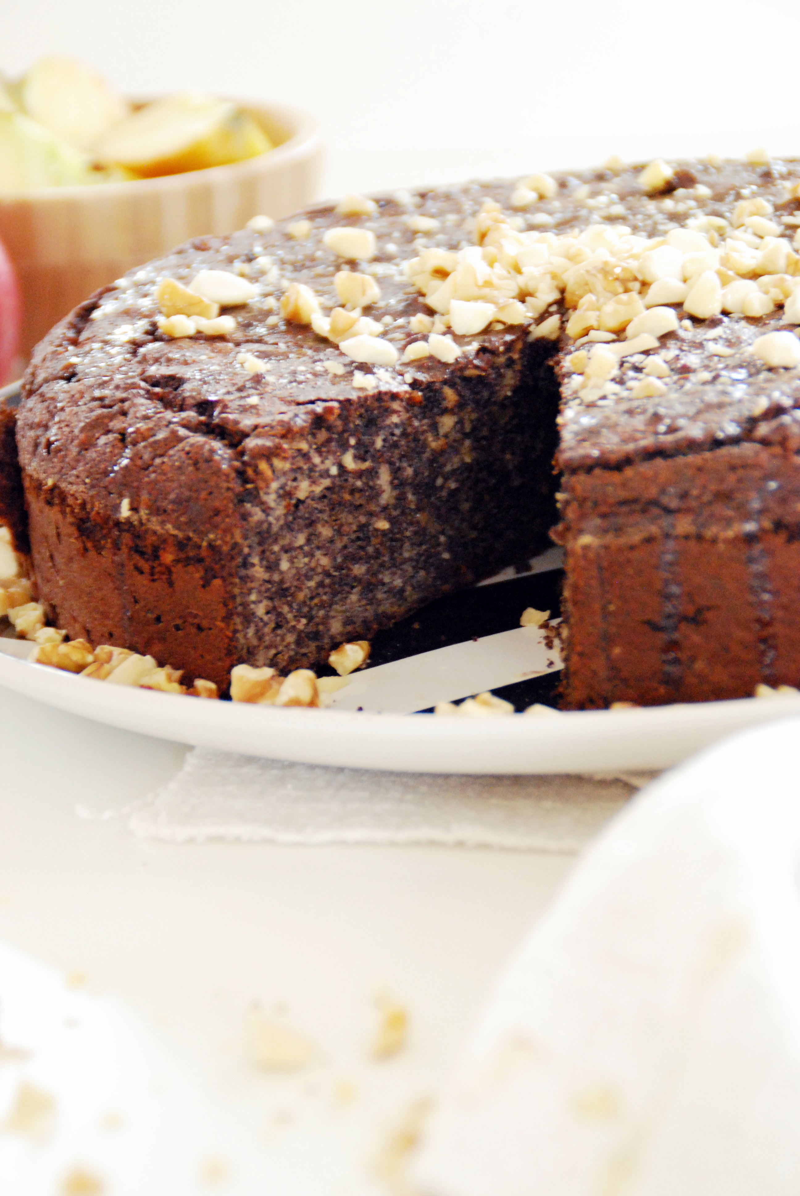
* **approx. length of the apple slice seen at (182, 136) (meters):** 0.07
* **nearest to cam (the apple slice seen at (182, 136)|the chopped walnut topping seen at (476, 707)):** chopped walnut topping
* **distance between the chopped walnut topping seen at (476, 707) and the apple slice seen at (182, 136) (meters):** 0.40
